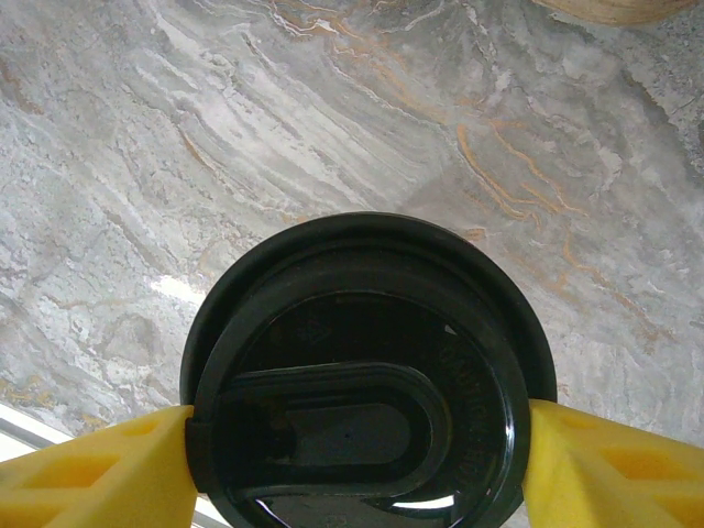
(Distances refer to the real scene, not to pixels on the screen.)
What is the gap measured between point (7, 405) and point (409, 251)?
278mm

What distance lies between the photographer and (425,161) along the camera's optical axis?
0.202 metres

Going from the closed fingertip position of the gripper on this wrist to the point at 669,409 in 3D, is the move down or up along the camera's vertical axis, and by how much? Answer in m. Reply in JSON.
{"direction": "down", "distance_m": 0.036}

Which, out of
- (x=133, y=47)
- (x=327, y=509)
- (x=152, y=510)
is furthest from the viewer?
(x=133, y=47)

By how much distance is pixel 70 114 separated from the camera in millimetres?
217

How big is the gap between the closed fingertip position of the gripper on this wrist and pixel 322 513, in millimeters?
21

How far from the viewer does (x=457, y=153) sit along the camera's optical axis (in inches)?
7.87

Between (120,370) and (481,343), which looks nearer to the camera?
(481,343)

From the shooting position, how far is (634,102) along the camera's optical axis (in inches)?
7.41

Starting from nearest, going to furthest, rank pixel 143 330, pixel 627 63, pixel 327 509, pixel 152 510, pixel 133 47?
pixel 152 510 → pixel 327 509 → pixel 627 63 → pixel 133 47 → pixel 143 330

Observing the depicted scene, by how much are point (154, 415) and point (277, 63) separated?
171 mm

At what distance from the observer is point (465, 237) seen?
0.205 meters

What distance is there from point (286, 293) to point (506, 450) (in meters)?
0.054

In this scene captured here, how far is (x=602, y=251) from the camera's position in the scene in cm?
20.0

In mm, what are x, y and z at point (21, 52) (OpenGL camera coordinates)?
(-167, 107, -214)

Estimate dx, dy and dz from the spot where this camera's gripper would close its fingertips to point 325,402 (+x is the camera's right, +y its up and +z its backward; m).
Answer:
(-0.007, 0.007, 0.005)

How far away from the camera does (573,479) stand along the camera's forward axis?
0.069m

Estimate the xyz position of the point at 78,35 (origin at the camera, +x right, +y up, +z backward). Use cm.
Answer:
(-13.6, 11.3, -21.0)

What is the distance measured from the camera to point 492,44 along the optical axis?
19.1 cm

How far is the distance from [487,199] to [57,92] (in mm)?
221

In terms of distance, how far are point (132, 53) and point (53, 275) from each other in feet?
0.411

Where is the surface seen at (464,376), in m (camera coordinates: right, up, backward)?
(0.022, -0.022, -0.085)

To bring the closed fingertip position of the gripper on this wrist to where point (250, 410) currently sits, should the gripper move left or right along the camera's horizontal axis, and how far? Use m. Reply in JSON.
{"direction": "left", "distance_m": 0.022}

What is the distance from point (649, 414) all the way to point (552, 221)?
0.108 m

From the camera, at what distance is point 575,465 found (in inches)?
2.67

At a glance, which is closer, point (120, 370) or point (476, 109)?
point (476, 109)
